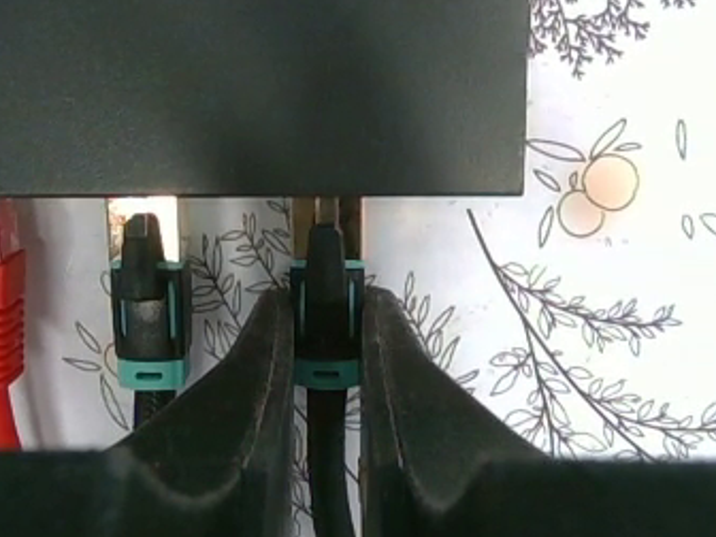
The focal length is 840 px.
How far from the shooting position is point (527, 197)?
14.8cm

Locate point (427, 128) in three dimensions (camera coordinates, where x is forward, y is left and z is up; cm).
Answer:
(11.7, -1.0, 2.0)

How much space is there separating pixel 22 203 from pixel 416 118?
0.076 meters

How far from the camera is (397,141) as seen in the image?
0.386 ft

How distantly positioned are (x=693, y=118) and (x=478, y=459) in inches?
3.59

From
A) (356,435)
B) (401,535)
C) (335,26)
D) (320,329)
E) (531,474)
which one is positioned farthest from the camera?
(356,435)

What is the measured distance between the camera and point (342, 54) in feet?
0.373

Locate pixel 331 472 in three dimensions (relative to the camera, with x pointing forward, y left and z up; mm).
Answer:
(142, 4, -34)

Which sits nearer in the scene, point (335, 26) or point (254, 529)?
point (254, 529)

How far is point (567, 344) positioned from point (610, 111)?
43mm

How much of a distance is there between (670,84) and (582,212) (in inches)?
1.03

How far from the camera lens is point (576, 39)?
0.140 meters

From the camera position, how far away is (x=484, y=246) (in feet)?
0.493

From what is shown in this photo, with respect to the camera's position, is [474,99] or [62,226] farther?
[62,226]

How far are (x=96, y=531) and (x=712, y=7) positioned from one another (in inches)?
5.30

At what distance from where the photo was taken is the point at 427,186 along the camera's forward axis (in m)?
0.120

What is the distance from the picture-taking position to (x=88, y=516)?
0.124ft

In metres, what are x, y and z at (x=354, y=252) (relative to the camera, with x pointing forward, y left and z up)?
(0.133, 0.001, 0.003)

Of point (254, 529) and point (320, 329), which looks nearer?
point (254, 529)

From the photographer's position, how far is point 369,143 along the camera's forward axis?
0.118m

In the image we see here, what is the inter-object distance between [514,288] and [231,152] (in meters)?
0.061

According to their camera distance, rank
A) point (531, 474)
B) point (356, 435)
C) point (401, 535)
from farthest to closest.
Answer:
point (356, 435)
point (401, 535)
point (531, 474)

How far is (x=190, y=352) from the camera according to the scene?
0.156 meters
